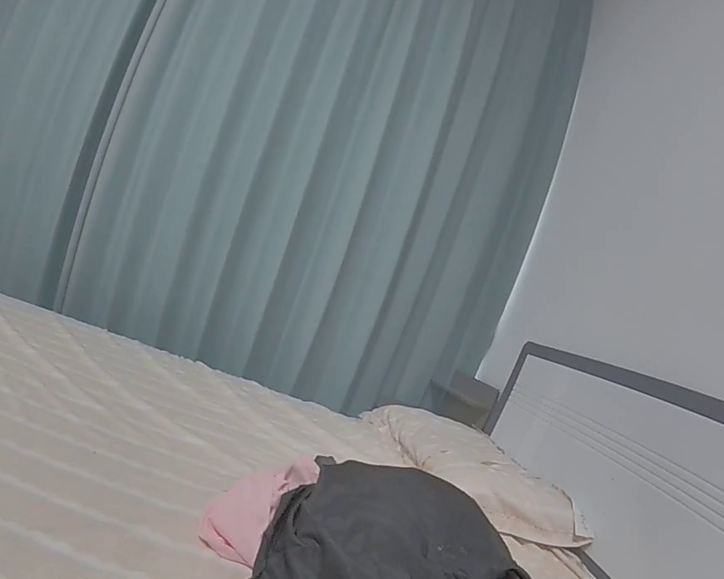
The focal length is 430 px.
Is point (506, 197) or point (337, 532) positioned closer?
point (337, 532)

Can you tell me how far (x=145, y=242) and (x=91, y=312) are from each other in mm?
356

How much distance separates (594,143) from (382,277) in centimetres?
98.0

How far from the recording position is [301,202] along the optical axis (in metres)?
1.645

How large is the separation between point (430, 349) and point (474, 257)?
417mm

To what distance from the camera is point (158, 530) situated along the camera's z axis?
0.405 metres

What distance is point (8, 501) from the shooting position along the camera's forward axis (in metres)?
0.322

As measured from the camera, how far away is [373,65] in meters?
1.708

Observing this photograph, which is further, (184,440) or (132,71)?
(132,71)

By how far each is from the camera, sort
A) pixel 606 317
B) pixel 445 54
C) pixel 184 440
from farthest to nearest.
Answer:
pixel 445 54 → pixel 606 317 → pixel 184 440

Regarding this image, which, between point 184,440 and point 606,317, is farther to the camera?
point 606,317

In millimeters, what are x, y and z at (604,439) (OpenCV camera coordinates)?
(622, 334, 1002)

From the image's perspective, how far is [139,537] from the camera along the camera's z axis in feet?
1.242

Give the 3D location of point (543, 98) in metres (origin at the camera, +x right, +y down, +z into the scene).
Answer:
(0.795, -0.838, 1.862)

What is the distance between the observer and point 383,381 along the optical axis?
5.913 ft

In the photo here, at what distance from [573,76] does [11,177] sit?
2418 millimetres

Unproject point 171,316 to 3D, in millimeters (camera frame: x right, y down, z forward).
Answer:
(-719, 81, 1547)

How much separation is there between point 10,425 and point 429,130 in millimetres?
1703

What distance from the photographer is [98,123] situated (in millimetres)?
1496

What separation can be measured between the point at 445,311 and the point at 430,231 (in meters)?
0.332

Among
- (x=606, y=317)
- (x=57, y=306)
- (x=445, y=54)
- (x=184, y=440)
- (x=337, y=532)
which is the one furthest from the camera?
(x=445, y=54)

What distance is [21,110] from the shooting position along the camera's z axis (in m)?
1.425

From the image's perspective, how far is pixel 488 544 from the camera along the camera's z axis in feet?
1.870
